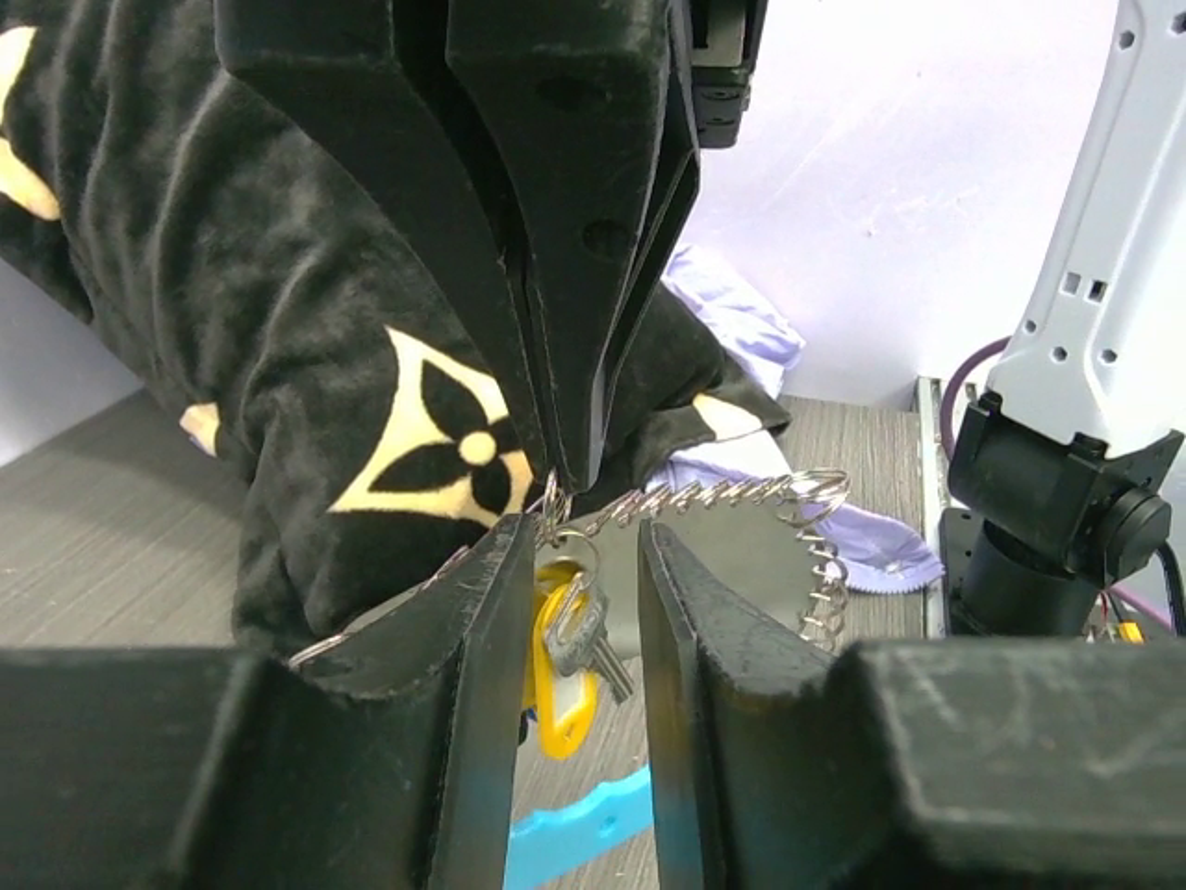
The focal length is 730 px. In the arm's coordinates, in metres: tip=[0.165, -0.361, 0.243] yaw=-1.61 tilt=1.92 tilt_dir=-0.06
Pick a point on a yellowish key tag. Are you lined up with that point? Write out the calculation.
Yellowish key tag: pixel (566, 699)
Going straight down, the gripper lands at: (582, 530)
Error right in the image ≈ -0.006 m
Error up in the image ≈ -0.002 m
Image right, in the arm's axes = (cos(yaw), sin(yaw)) = (cos(-1.61), sin(-1.61)) = (-0.039, -0.999)
Image up, in the arm's axes = (-sin(yaw), cos(yaw)) = (0.999, -0.039)
Move = error right * image right + error up * image up = -0.006 * (-0.039, -0.999) + (-0.002) * (0.999, -0.039) = (-0.002, 0.006) m
Target = tip + move = (0.165, -0.361) + (-0.002, 0.006) = (0.163, -0.355) m
Length of the move = sqrt((-0.002)^2 + 0.006^2) = 0.006 m
Lined up (within 0.02 m)? 0.006 < 0.02, so yes
